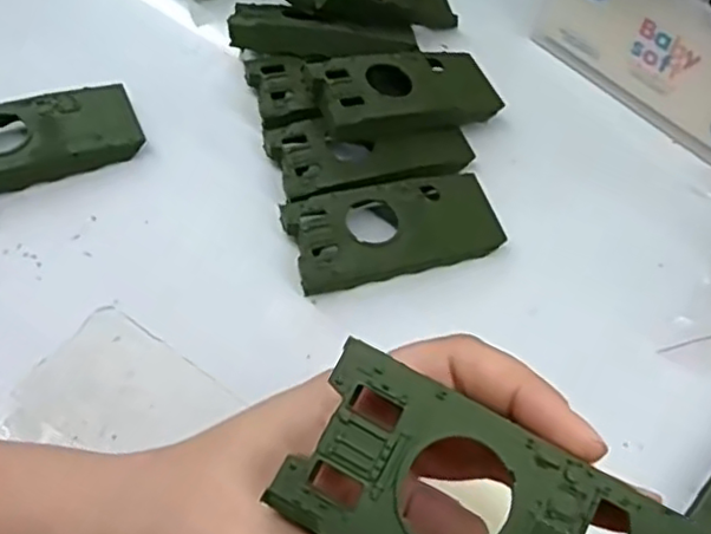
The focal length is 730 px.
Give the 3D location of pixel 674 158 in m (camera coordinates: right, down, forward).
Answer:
(0.182, -0.062, 0.403)

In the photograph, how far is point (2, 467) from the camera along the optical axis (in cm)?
23.3

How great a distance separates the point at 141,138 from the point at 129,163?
0.014 m

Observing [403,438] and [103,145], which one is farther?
[103,145]

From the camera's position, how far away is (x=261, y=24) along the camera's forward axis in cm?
39.3

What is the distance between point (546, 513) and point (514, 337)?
17.6 cm

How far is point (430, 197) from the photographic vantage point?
14.39 inches

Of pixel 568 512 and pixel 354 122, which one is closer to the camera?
pixel 568 512

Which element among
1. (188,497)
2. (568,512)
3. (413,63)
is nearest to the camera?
(568,512)

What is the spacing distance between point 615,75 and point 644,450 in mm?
226

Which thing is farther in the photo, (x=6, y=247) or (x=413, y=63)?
(x=413, y=63)

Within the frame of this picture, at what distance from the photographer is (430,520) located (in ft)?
0.713

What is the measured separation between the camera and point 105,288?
13.55 inches

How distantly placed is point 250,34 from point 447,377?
0.269m

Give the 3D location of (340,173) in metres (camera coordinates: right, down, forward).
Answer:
(-0.007, -0.048, 0.367)

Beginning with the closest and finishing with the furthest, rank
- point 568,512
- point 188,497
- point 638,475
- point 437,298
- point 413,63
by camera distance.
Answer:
1. point 568,512
2. point 188,497
3. point 638,475
4. point 437,298
5. point 413,63

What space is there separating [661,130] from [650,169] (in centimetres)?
4.0

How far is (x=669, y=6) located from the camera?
14.46 inches

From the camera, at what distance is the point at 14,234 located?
36.0 centimetres

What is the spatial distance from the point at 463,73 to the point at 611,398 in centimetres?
19.2

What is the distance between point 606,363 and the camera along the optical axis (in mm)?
340

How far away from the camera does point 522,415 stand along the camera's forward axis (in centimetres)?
18.3

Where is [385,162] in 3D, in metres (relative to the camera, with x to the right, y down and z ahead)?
(0.016, -0.055, 0.375)
